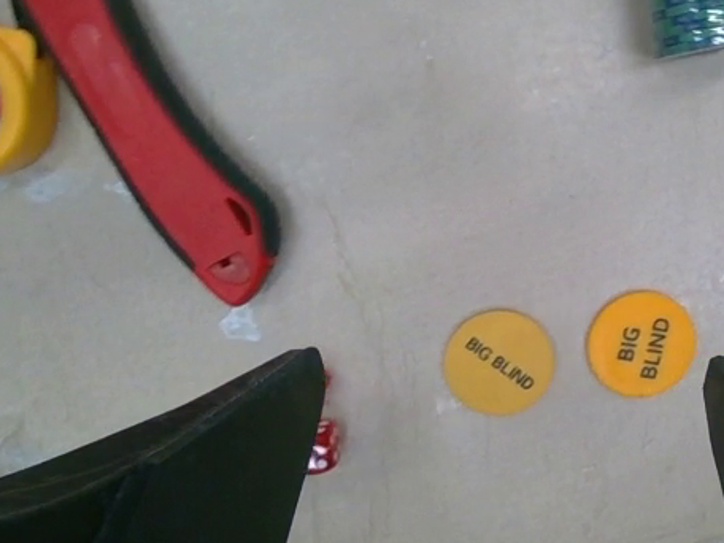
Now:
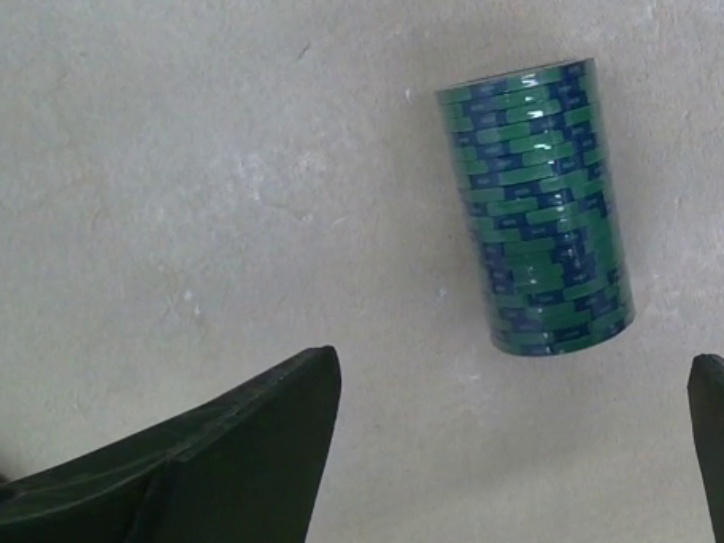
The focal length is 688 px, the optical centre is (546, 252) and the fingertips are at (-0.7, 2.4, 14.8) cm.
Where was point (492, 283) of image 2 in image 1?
out of view
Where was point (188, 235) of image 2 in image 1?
out of view
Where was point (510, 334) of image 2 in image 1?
[679, 36]
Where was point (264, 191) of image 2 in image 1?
out of view
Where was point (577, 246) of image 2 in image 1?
out of view
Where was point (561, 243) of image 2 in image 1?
out of view
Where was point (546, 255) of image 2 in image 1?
out of view
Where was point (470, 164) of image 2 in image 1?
out of view
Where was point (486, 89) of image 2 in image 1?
out of view
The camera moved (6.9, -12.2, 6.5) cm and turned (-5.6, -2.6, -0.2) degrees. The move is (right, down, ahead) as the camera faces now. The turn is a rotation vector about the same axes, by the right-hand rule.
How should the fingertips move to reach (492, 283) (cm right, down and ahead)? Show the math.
Match in image 1: out of view, so can't triangulate
Depth ≈ 17.0 cm
Right of the camera = (x − centre x) × depth / focal length = (492 − 546) × 17.0 / 688 = -1.3 cm
Down from the camera = (y − centre y) × depth / focal length = (283 − 252) × 17.0 / 688 = 0.8 cm
From the fingertips = (right, down, depth) − fingertips = (-1.3, 0.8, 17.0) − (-0.7, 2.4, 14.8) = (-0.6, -1.6, 2.2) cm
Would closing now pinch that exact spot? no
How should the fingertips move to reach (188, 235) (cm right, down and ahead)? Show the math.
Match in image 1: out of view, so can't triangulate
Depth ≈ 19.5 cm
Right of the camera ≈ -10.3 cm
Down from the camera ≈ -0.5 cm
From the fingertips = (right, down, depth) − fingertips = (-10.3, -0.5, 19.5) − (-0.7, 2.4, 14.8) = (-9.6, -2.9, 4.7) cm
Would closing now pinch that exact spot? no
